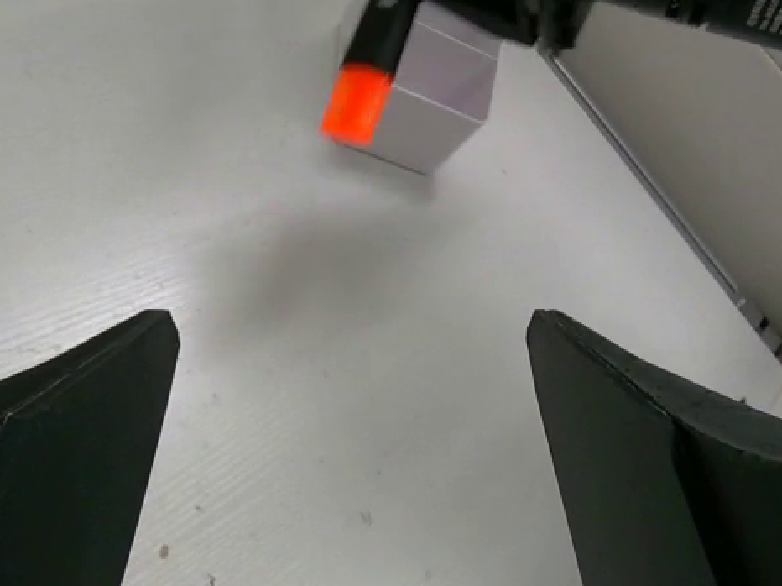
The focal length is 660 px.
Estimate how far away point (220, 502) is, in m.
0.327
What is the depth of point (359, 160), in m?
0.495
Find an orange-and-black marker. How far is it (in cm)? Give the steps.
Location: (373, 57)
Edges: (350, 48), (398, 65)
Apparent size = sqrt((398 - 350)^2 + (65 - 48)^2) = 51 px
True size: about 2.4 cm
Depth = focal length * true size / apparent size = 660 * 2.4 / 51 = 31.1 cm
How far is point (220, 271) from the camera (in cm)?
39.1
